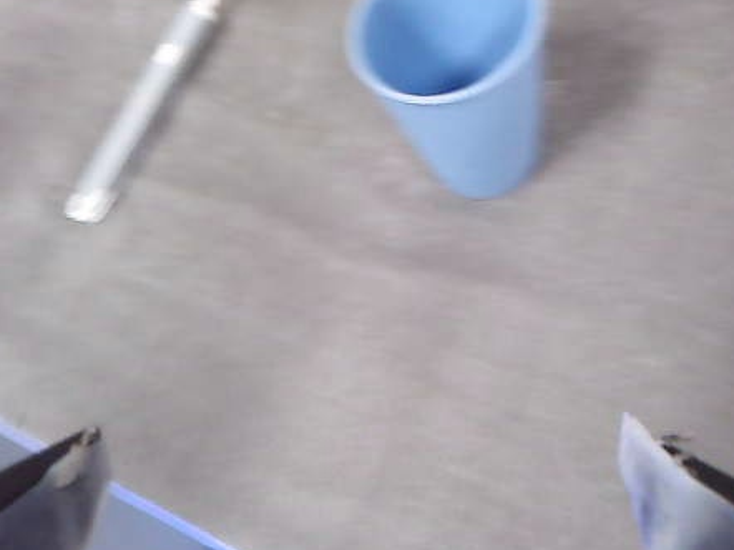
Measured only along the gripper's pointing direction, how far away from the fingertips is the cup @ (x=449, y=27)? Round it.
0.28 m.
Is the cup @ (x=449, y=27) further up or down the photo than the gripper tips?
Up.
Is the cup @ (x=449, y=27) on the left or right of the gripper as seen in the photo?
Right.
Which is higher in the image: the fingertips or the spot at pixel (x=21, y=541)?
The fingertips.
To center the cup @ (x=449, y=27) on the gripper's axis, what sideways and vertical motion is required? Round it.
0.04 m to the right and 0.07 m up.
